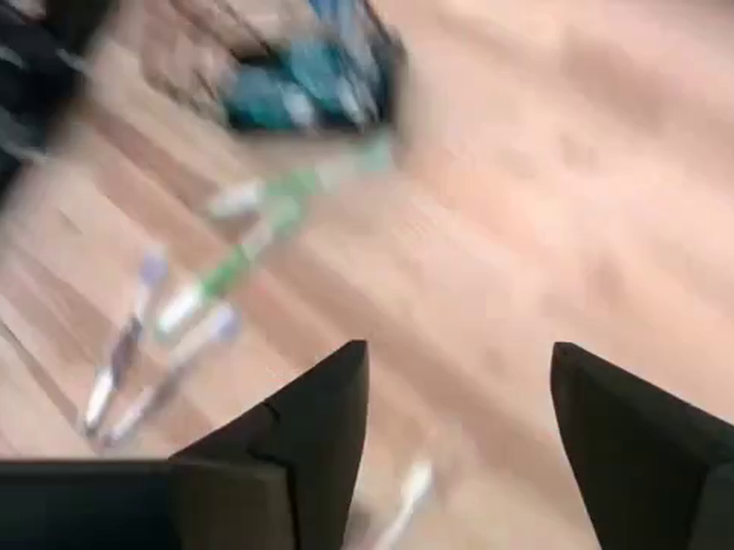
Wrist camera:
Estimate the camera's range to the caddy at pixel (x=306, y=69). Give it in cm.

40.5 cm

From where the camera stands, is the surface at (x=341, y=81) or the surface at (x=142, y=313) closer?

The surface at (x=341, y=81)

For this image, is the camera closer to the surface at (x=431, y=239) or not, when compared with the surface at (x=81, y=126)? Write 1 for yes and 0 for no.

1

Depth to the surface at (x=132, y=174), please. Give it in cm.

50.7 cm

What is the distance between the camera and the surface at (x=641, y=306)? Give it in cm.

31.7 cm

Is the surface at (x=600, y=430) at less than 20 cm from the camera? Write 1 for yes and 0 for no.

1

What distance separates the caddy at pixel (x=306, y=69) from the surface at (x=132, y=174)? Give it in cm.

21.8 cm

